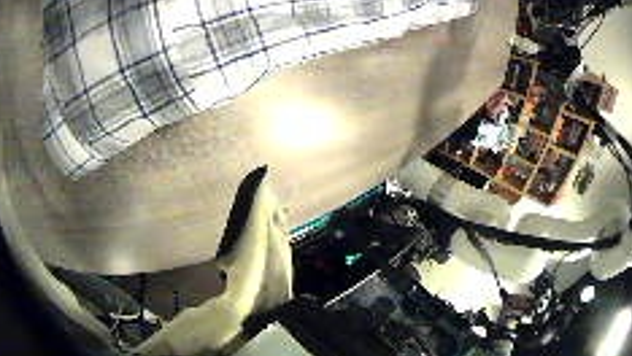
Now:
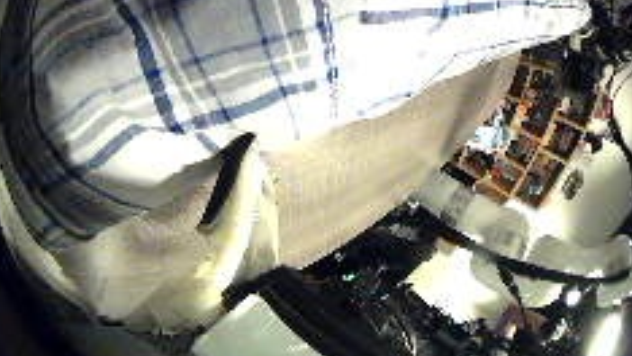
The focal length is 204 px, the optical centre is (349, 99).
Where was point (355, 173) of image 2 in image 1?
[330, 145]
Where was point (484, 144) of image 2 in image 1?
[492, 142]
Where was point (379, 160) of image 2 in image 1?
[348, 137]
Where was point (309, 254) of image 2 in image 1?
[305, 208]
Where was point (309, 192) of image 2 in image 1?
[300, 153]
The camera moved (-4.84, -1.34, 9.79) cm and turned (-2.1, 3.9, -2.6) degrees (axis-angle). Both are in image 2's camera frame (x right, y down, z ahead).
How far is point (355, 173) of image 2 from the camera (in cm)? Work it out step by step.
Match in image 1: (330, 145)
Lens distortion: small
Corrected for the turn = (330, 145) rotated by (2.1, -3.9, 2.6) degrees = (314, 136)
Shift in x = 314 − 355 = -41 px
Pixels from centre = 314 − 349 = -35 px
Depth = (focal length × move right − pixels from centre × move ahead) / shift = (204 × (-4.84) − (-35) × 9.79) / (-41) = (-987.36 − (-342.65)) / (-41) = -644.71 / (-41) = 15.7 cm
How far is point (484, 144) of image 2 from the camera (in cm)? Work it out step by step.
Match in image 1: (492, 142)
Lens distortion: too large to triangulate
Estimated depth ≈ 138.8 cm
